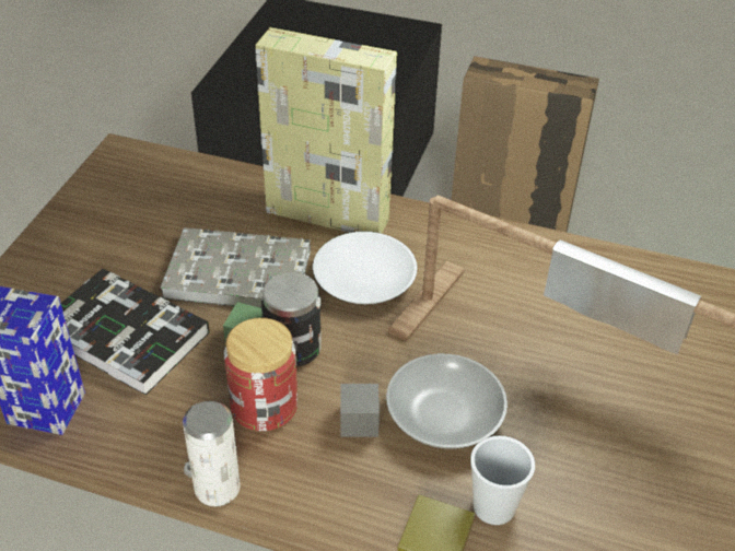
The Euclidean distance from the can seen at (211, 453) to the point at (197, 471) measures 0.05 m.
Of the book seen at (230, 266) and the can seen at (211, 453), the more remote from the camera is the book.
Seen from the camera, the jar seen at (261, 374) lies at a depth of 1.15 m.
The point at (378, 421) is at a depth of 1.24 m.
As for the point at (459, 473) and the point at (345, 177), the farther away is the point at (345, 177).
